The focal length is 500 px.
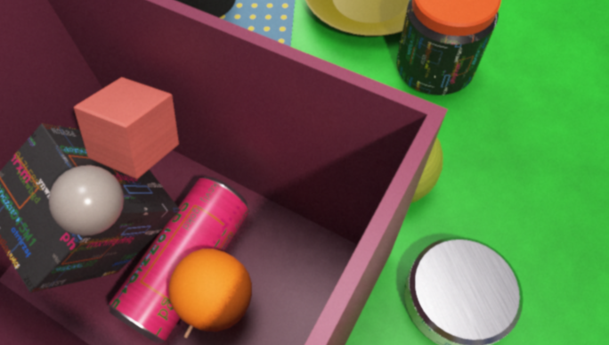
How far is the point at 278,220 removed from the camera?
455 mm

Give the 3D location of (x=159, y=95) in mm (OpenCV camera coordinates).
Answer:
(-100, -53, 337)

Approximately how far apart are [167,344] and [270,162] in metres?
0.17

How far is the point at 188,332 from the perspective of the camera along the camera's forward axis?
360mm

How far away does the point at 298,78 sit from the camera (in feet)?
0.90

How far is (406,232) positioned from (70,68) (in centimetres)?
32.1

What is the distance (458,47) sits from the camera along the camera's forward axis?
450 mm

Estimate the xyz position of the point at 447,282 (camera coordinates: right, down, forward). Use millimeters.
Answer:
(110, 85, 395)

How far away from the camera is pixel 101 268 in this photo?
0.39 meters

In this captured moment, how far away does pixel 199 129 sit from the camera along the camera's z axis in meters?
0.41

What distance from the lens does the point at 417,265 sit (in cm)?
40.3

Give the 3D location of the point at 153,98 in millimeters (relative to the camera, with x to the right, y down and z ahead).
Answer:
(-103, -50, 335)

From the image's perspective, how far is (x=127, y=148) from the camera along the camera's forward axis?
32.2 cm

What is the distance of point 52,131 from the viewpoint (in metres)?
0.34
